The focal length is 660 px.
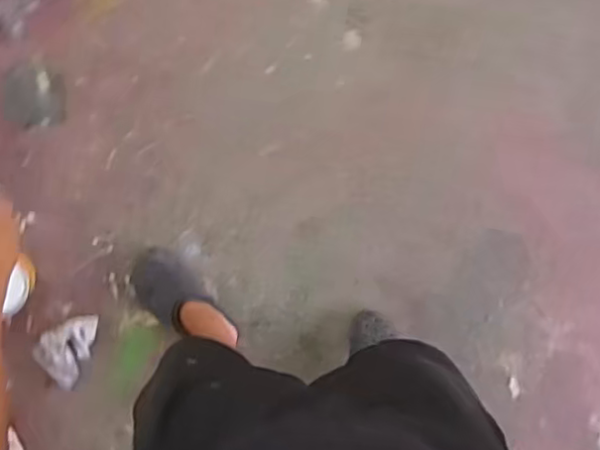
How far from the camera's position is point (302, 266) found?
1.51 m

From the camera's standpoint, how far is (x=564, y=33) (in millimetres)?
1594

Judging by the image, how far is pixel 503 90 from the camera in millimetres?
1597

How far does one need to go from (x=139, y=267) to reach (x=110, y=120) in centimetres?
32.8

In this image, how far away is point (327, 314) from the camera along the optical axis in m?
1.52

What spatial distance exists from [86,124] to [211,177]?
295 mm

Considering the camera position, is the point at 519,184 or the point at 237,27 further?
the point at 519,184

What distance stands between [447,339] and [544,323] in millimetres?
239

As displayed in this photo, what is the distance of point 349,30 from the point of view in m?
1.48

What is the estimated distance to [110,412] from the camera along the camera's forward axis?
144.7cm

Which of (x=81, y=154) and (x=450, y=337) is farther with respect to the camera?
(x=450, y=337)

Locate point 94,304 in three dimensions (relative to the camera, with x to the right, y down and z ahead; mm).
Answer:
(-463, 179, 1423)

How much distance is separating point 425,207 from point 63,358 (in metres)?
0.89

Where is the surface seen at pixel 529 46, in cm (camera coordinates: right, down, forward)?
(49.6, -39.7, 159.5)

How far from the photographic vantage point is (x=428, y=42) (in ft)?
5.08

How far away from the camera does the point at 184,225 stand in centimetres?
144.0

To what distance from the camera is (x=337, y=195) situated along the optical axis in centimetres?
151.4

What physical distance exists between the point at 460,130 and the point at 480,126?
46mm

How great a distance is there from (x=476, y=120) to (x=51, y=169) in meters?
0.96

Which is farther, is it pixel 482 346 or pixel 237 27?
pixel 482 346

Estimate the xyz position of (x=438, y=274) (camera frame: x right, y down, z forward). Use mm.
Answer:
(308, 115, 1585)
